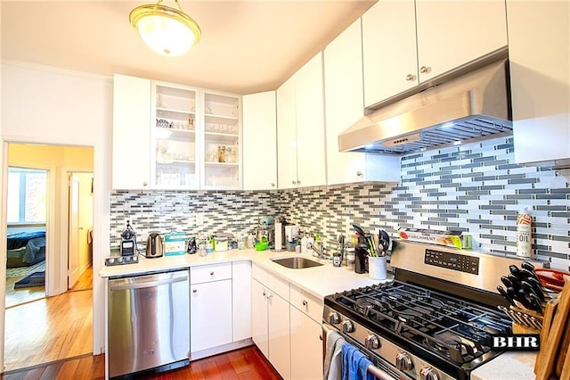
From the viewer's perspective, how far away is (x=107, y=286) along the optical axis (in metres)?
2.04

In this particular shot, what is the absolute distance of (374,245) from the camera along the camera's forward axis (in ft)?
5.78

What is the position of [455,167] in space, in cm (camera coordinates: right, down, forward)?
(91, -12, 144)

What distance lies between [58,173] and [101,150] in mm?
2194

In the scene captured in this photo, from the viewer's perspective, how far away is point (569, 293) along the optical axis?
29.1 inches

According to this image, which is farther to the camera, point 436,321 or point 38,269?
point 38,269

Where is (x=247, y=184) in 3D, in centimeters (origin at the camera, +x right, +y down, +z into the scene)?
(-39, -6, 275)

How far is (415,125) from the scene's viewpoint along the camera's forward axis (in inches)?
44.9

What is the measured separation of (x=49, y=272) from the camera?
392cm

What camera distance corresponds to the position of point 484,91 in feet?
3.11

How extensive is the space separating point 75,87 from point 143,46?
1.00 m

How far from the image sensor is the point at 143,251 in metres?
2.64

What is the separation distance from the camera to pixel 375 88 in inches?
59.4

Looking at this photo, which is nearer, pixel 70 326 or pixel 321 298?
pixel 321 298

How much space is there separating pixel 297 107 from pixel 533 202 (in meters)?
1.65

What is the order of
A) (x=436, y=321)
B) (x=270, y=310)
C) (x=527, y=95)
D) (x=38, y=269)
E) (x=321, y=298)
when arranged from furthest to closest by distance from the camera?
(x=38, y=269)
(x=270, y=310)
(x=321, y=298)
(x=436, y=321)
(x=527, y=95)

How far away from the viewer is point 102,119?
260 centimetres

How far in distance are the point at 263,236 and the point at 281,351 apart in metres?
1.13

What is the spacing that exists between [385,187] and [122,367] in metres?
2.38

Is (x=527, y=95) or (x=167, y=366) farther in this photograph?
(x=167, y=366)

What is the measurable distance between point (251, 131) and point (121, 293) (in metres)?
1.80

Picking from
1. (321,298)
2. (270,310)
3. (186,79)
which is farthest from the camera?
(186,79)

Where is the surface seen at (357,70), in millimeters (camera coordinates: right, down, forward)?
(440, -727, 1637)
